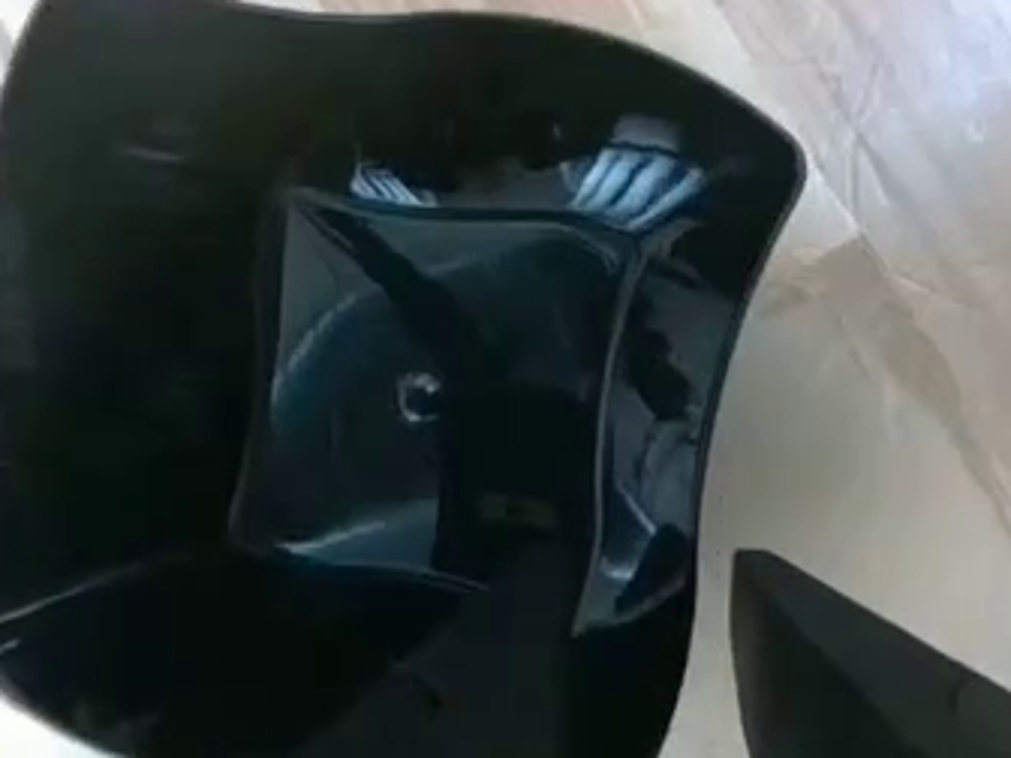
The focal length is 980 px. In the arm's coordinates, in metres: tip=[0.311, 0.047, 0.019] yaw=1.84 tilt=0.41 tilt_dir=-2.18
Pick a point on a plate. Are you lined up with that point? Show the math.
Plate: at (392, 386)
Spot straight below the gripper: (667, 574)
Gap right in the image ≈ -0.031 m
Gap up in the image ≈ 0.022 m
Image right, in the arm's axes = (cos(yaw), sin(yaw)) = (cos(1.84), sin(1.84)) = (-0.266, 0.964)
Image up, in the arm's axes = (-sin(yaw), cos(yaw)) = (-0.964, -0.266)
Move = gap right × image right + gap up × image up = -0.031 × (-0.266, 0.964) + 0.022 × (-0.964, -0.266) = (-0.013, -0.036) m
Goal = tip + move = (0.311, 0.047) + (-0.013, -0.036) = (0.298, 0.011) m
Length of the move = √((-0.013)² + (-0.036)²) = 0.038 m
Lined up (within 0.02 m)? 0.038 ≥ 0.02, so no
